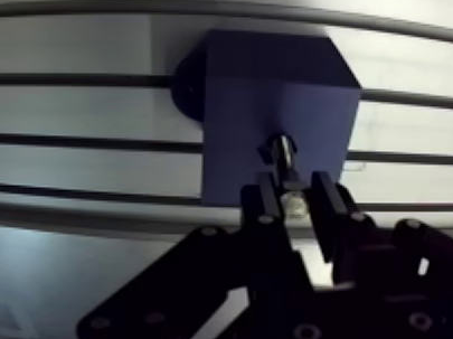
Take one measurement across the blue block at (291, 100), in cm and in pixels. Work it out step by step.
Physical size: about 7.9 cm
Edge pixels: (199, 124), (359, 84)
Size in the image = sqrt((359 - 199)^2 + (124 - 84)^2) = 165 px
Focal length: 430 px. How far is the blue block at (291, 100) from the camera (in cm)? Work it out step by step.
Distance = focal length * physical size / size in the image = 430 * 7.9 / 165 = 20.6 cm
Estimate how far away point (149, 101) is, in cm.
27.9
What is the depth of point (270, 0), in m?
0.24
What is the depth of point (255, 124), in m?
0.21
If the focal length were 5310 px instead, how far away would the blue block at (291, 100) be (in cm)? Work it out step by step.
Distance = focal length * physical size / size in the image = 5310 * 7.9 / 165 = 254.2 cm
